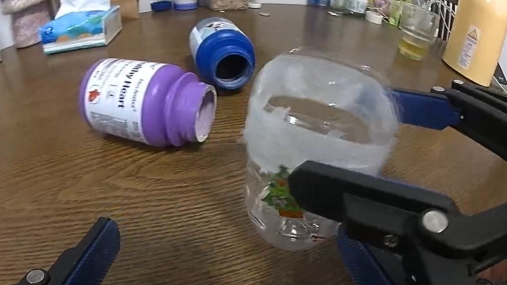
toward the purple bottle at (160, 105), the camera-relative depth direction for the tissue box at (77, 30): closer
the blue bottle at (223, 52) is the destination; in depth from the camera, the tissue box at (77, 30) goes closer
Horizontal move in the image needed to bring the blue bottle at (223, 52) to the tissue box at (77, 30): left.
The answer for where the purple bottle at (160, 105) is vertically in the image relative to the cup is down.
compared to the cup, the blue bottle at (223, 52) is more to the left in this shot.
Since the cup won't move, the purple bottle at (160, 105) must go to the right in the image to meet it.
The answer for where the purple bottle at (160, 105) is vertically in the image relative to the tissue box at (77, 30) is down.
